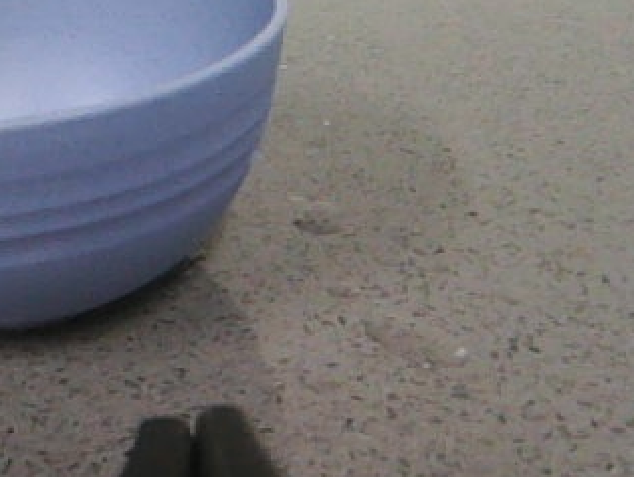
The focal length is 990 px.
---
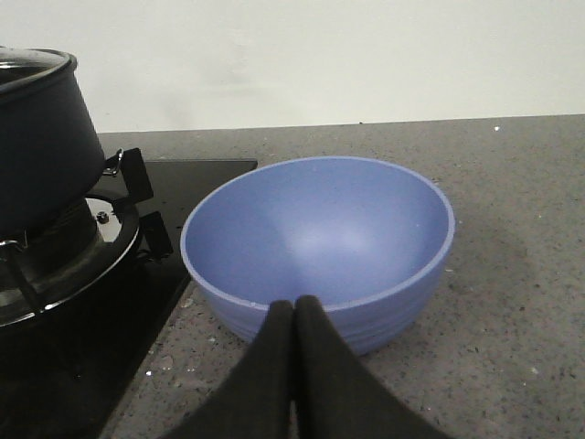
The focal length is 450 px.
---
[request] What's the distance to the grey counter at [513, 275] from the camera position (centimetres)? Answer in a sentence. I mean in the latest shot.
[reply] The grey counter at [513, 275] sits about 29.4cm away.
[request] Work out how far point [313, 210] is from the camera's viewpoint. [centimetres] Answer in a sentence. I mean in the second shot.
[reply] Its depth is about 32.0cm.
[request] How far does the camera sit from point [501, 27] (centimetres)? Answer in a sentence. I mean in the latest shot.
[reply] Its depth is about 47.5cm.
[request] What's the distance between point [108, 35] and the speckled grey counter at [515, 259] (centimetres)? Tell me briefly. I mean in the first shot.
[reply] Looks like 13.8cm.
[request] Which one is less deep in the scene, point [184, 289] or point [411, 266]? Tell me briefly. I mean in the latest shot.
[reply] Closer: point [411, 266]
